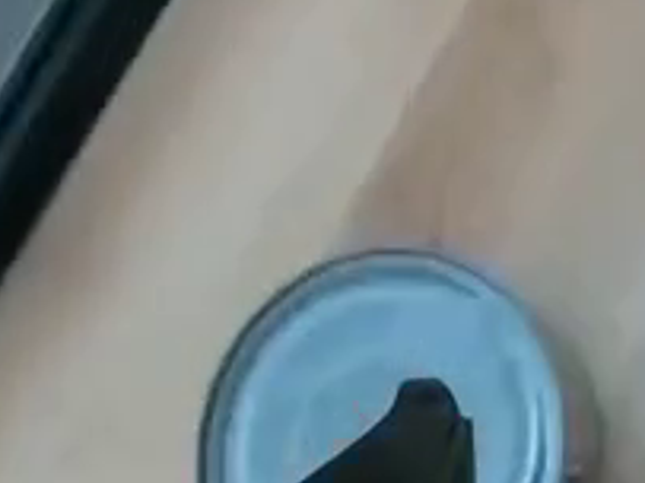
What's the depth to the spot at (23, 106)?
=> Looks like 335 mm.
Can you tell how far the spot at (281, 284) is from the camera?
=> Close to 289 mm.
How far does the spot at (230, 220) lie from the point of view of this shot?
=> Close to 304 mm.
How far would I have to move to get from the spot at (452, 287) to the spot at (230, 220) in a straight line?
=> Roughly 86 mm in a straight line.
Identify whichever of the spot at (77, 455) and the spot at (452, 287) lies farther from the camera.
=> That would be the spot at (77, 455).
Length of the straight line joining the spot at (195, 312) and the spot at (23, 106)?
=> It comes to 87 mm.
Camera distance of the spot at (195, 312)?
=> It's 301 mm away.
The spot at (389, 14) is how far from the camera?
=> Its depth is about 296 mm.
